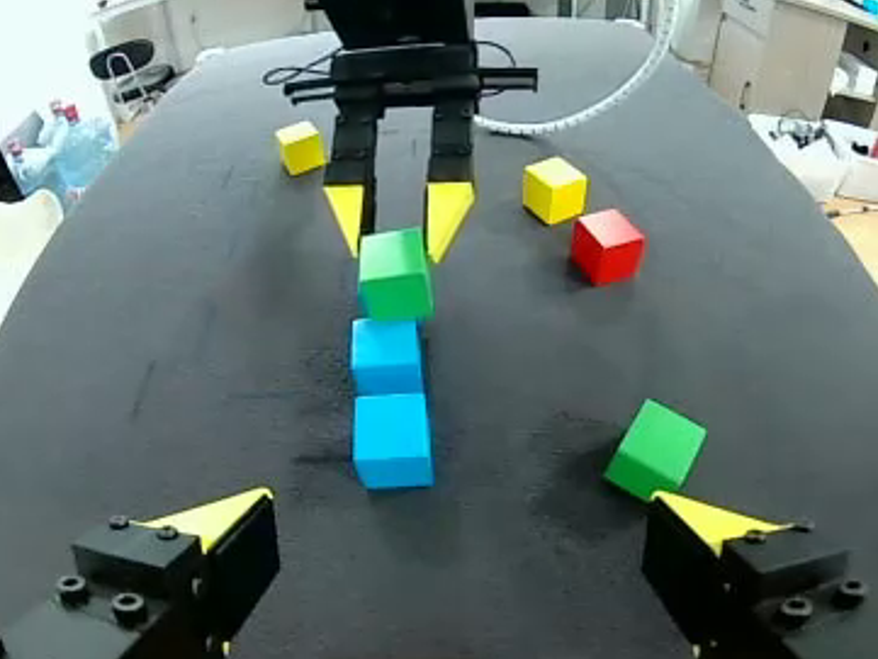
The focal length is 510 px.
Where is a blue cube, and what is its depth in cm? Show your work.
Location: (390, 421)
Edge pixels: (392, 395), (392, 487)
Span in pixels = 487 - 395 = 92 px
Real span ~ 4.0 cm
Distance from the camera = focal length * real span / span in pixels = 510 * 4.0 / 92 = 22.2 cm
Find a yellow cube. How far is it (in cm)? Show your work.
Location: (550, 186)
Edge pixels: (524, 190), (587, 190)
Span in pixels = 587 - 524 = 63 px
Real span ~ 4.2 cm
Distance from the camera = focal length * real span / span in pixels = 510 * 4.2 / 63 = 34.0 cm
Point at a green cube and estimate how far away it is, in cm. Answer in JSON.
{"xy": [660, 448], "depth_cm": 19.5}
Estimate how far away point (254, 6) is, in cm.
258.5
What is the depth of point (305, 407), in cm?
24.7
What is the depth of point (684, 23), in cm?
200.8
